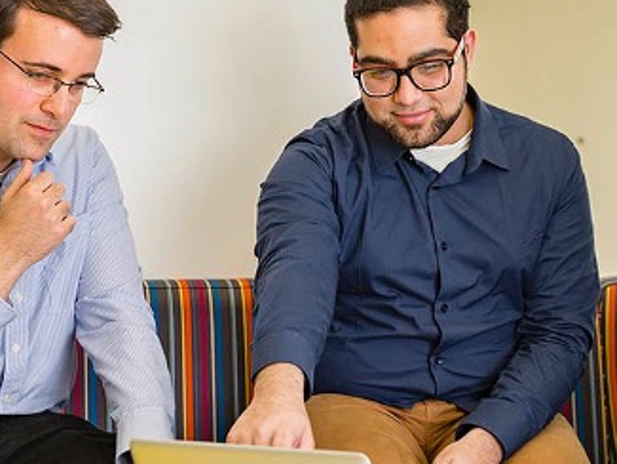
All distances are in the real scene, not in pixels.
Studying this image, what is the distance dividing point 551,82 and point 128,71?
224cm

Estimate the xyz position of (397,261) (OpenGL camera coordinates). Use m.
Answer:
(0.15, -0.05, -2.62)

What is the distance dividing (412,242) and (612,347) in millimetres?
551

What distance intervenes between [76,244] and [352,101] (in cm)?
73

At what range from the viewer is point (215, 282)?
9.54 feet

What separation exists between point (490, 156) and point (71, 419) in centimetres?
82

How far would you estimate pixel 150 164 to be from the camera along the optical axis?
305 cm

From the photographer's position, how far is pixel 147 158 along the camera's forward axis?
305 cm

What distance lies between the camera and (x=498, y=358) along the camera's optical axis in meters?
2.63

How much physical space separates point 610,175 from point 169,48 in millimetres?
2342

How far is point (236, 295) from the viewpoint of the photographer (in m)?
2.88

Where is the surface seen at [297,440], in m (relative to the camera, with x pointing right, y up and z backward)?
(-0.01, -0.28, -2.09)

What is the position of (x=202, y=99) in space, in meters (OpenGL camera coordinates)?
(-0.21, 0.26, -3.06)

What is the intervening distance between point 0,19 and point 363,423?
839mm

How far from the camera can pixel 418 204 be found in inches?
104

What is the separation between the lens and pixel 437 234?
8.64 ft

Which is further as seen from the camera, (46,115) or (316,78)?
(316,78)

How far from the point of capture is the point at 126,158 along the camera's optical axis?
304cm

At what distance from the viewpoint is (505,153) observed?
106 inches

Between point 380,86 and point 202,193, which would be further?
point 202,193
